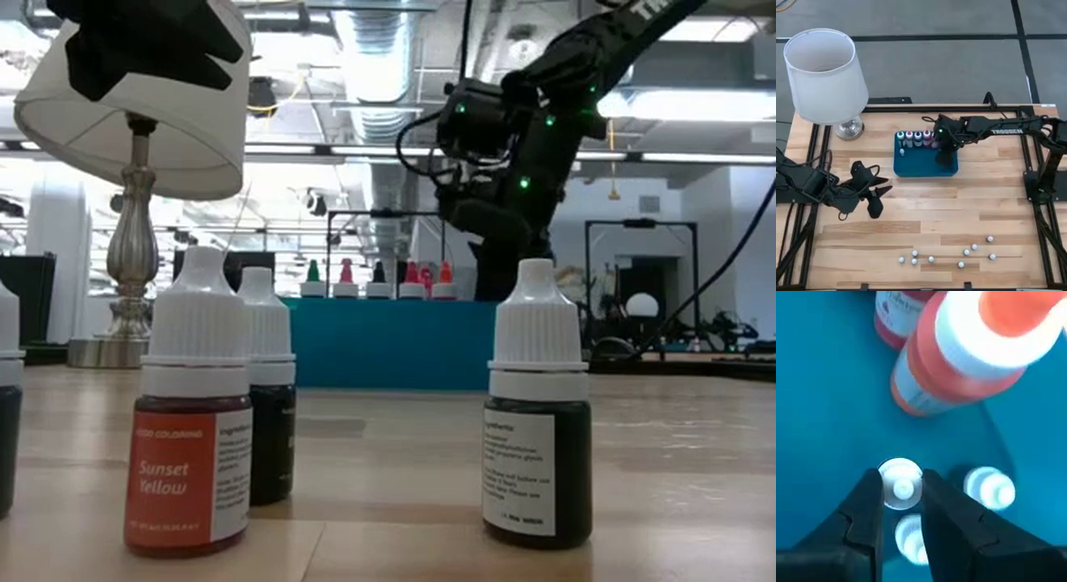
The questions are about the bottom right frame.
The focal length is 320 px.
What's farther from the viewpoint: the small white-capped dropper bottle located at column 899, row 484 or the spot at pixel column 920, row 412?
the spot at pixel column 920, row 412
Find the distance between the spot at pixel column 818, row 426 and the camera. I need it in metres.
0.162 m
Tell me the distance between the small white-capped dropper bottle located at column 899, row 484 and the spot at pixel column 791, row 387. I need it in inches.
3.7 in
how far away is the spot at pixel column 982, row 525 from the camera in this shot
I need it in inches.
2.8 in
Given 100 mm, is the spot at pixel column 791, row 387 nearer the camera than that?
no
